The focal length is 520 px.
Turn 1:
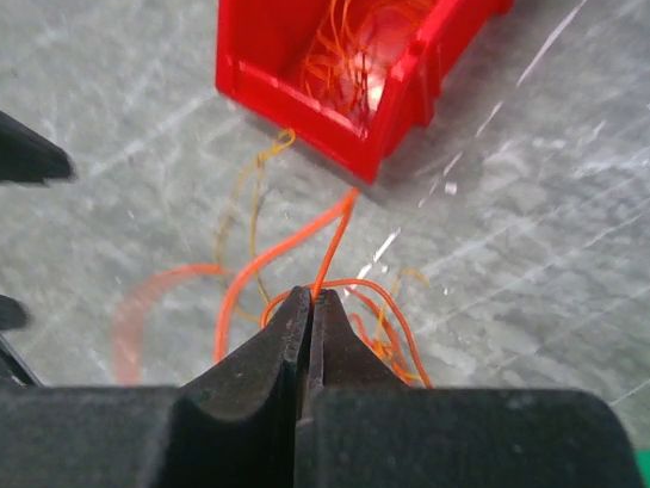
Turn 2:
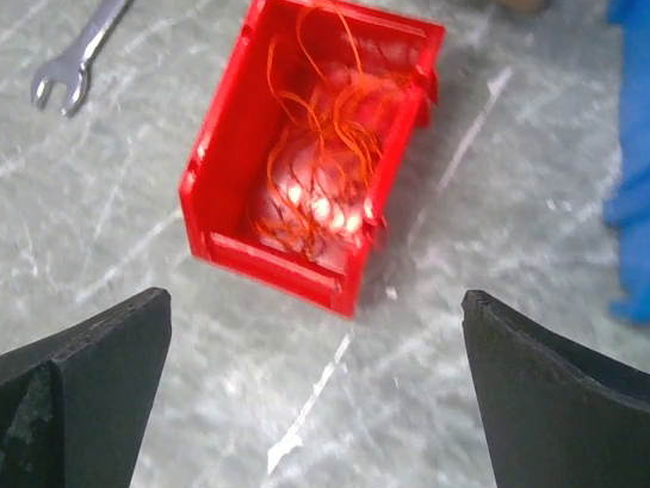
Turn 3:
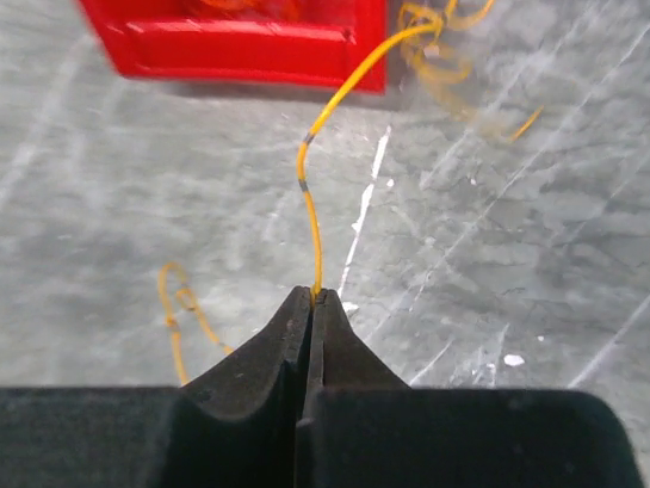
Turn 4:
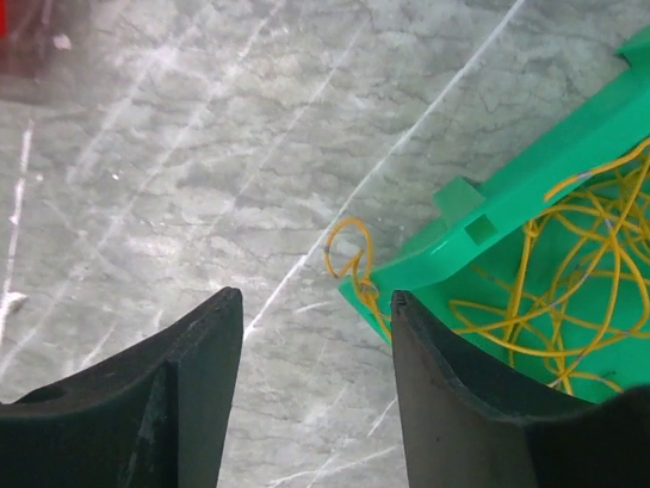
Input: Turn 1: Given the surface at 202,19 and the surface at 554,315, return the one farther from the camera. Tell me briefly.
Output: The surface at 202,19 is further.
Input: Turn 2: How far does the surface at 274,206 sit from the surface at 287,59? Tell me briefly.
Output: I get 10.3cm.
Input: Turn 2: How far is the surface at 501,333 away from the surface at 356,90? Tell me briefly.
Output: Somewhere around 28.9cm.
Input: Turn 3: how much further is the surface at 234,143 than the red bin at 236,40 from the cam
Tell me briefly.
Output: It's 4.8cm deeper.
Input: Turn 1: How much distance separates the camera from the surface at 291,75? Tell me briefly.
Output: That's 34.1cm.
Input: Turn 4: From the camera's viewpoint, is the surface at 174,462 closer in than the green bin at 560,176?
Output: Yes.
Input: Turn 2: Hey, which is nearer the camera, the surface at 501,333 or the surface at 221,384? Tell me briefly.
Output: The surface at 501,333 is nearer.
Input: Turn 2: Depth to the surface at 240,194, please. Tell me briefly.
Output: It's roughly 36.5cm from the lens.
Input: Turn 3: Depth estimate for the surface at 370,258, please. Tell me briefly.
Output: Looks like 24.1cm.
